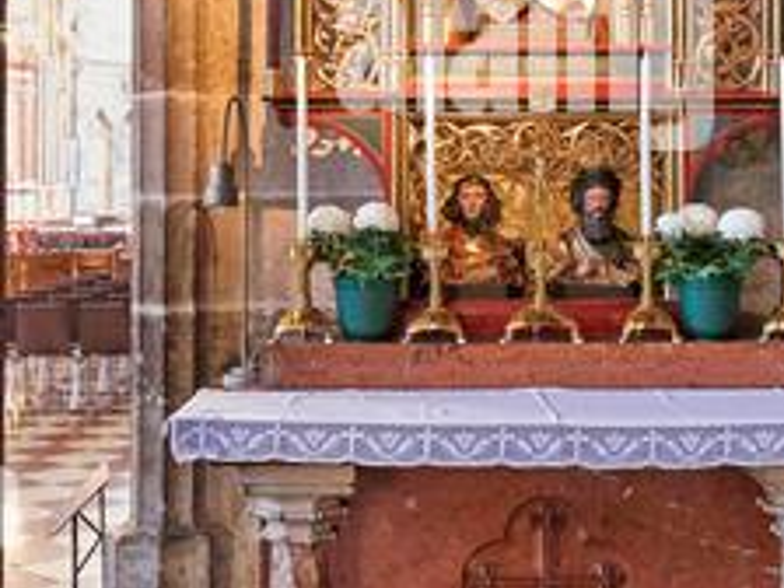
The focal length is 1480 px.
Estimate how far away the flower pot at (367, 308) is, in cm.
502.7
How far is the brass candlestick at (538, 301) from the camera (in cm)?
500.0
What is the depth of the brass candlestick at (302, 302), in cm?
494.1
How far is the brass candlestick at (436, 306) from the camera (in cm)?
492.8
